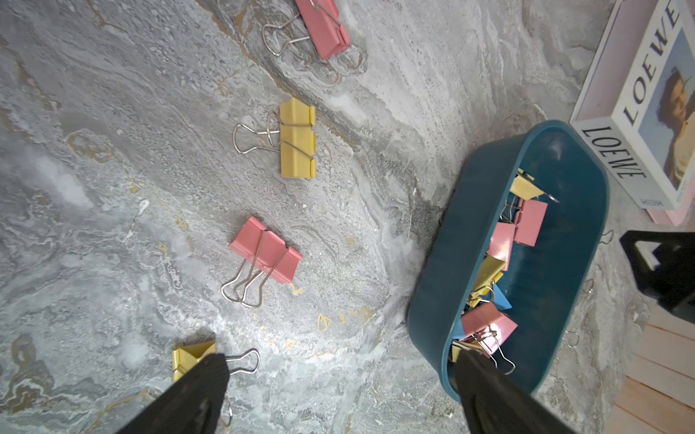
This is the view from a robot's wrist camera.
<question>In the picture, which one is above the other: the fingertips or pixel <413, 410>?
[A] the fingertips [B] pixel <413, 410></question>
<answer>A</answer>
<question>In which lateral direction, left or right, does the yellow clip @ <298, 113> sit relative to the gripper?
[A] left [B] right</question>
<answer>A</answer>
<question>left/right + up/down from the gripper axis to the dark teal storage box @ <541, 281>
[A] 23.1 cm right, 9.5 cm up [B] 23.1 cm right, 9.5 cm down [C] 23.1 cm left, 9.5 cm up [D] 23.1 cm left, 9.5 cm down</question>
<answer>B</answer>
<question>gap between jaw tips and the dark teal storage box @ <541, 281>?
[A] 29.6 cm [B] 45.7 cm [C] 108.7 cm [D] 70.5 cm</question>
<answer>A</answer>
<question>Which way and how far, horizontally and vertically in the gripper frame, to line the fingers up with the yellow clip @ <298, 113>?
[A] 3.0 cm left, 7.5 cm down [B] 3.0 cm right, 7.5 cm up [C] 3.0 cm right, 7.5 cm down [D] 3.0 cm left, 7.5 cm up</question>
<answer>D</answer>
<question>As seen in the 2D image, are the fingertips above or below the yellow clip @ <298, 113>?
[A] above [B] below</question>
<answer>B</answer>
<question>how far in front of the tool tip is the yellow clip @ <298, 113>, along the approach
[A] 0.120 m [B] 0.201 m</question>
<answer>A</answer>
